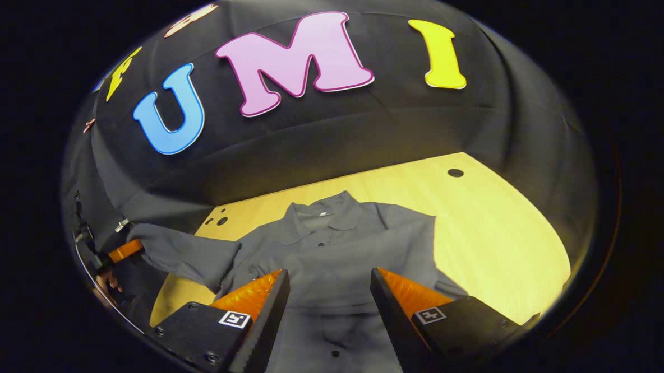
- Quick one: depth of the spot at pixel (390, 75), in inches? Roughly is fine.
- Estimated at 14 inches.
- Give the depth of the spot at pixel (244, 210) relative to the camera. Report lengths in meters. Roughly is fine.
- Its depth is about 0.61 meters.
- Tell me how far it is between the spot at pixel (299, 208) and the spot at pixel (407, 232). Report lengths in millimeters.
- Close to 302 millimeters.
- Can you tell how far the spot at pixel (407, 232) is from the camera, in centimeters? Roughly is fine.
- About 32 centimeters from the camera.
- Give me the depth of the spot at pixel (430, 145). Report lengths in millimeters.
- The depth is 544 millimeters.
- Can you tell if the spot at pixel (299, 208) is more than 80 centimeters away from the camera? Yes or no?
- no
